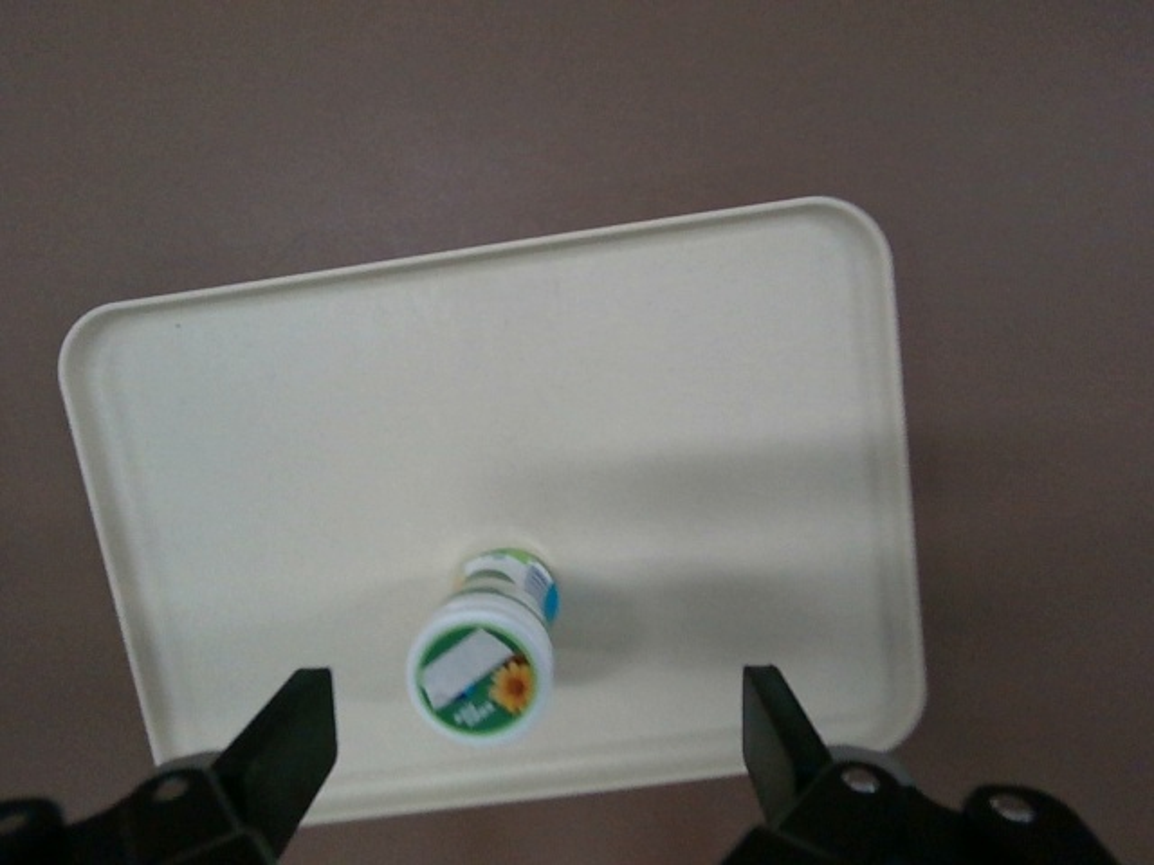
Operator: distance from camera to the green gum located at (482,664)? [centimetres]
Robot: The green gum located at (482,664) sits about 25.2 centimetres away.
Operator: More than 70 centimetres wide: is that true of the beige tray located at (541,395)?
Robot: no
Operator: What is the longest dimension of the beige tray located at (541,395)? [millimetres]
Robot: I make the beige tray located at (541,395) about 388 millimetres.
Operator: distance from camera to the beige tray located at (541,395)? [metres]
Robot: 0.327 metres from the camera.
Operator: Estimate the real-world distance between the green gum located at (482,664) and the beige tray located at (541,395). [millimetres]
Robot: Close to 128 millimetres.
